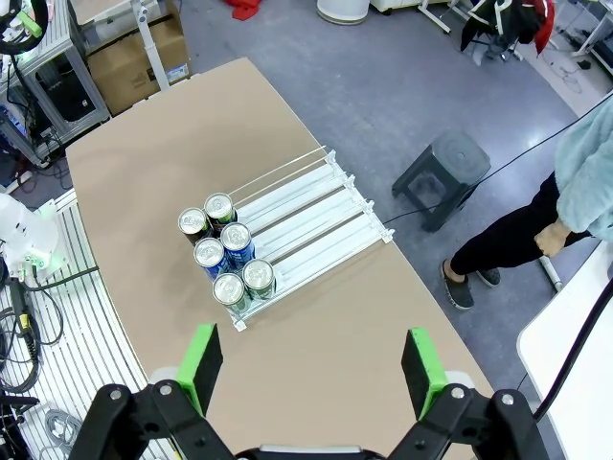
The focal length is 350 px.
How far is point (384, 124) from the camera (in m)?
1.95
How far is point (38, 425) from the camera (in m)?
0.64
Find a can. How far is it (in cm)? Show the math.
Position in the image: (259, 273)
Endpoints: (243, 279), (275, 279)
Size in pixels = 275 − 243 = 32 px
Real size ≈ 5.2 cm
Depth = focal length × real size / size in pixels = 350 × 5.2 / 32 = 56.9 cm
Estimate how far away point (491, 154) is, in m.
1.96
